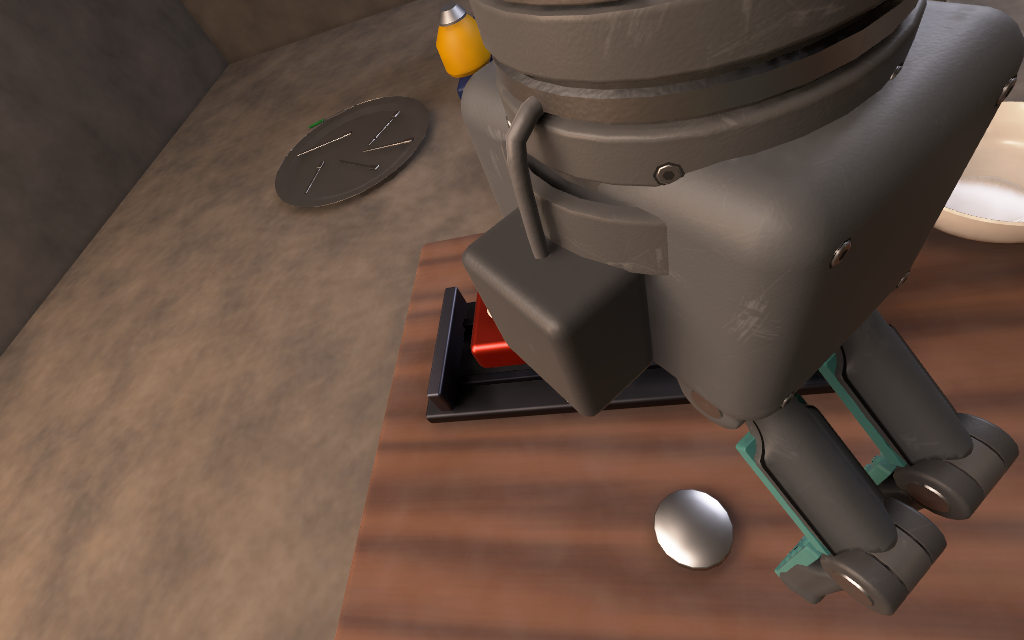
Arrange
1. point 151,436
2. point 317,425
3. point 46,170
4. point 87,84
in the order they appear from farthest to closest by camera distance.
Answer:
point 87,84
point 46,170
point 151,436
point 317,425

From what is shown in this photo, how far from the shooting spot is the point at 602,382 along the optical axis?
0.10m

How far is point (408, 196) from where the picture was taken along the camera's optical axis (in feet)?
6.57

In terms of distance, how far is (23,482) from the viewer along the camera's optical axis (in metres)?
1.69

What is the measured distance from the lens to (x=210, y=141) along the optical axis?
3.01 m

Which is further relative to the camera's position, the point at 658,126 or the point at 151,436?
the point at 151,436

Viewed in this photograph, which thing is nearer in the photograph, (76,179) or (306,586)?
(306,586)

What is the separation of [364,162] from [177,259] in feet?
3.31

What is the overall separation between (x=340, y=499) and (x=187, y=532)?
493 millimetres

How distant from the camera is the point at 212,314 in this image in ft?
6.35

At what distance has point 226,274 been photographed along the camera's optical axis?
2074mm

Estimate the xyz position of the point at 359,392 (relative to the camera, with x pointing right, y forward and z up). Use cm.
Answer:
(-47.1, 147.1, -22.4)

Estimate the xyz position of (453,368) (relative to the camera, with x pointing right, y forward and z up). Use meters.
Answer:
(-0.058, 0.469, -0.048)

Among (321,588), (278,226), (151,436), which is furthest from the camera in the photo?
(278,226)

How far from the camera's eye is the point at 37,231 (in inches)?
96.37

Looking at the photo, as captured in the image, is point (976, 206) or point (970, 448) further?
point (976, 206)

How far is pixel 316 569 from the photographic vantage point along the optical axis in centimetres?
118.6

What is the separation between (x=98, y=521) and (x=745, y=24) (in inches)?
80.93

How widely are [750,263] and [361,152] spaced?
2531mm

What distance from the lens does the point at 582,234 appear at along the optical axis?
0.260ft

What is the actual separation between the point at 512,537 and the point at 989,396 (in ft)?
1.22

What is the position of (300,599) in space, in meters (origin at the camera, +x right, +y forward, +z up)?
(-0.513, 1.154, -0.678)

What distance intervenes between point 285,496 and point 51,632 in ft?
2.39
